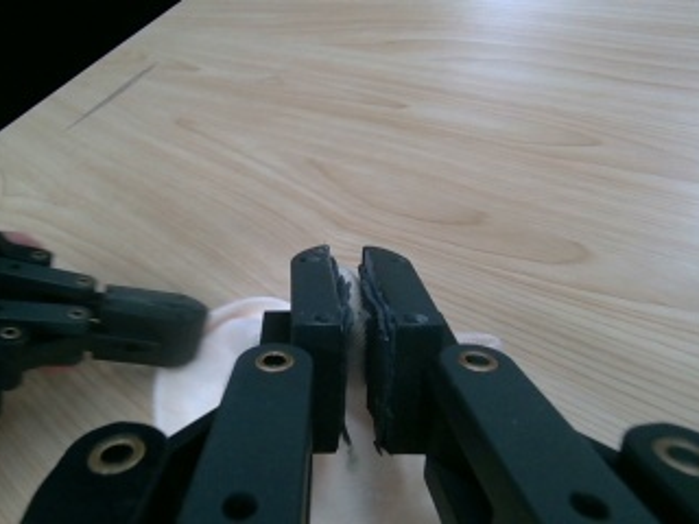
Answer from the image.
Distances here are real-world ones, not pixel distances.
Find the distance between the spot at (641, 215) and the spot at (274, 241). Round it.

Approx. 15 cm.

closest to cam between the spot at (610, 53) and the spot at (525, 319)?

The spot at (525, 319).

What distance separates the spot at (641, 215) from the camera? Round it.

Approx. 19 cm.

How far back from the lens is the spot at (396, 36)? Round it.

Approx. 32 cm.

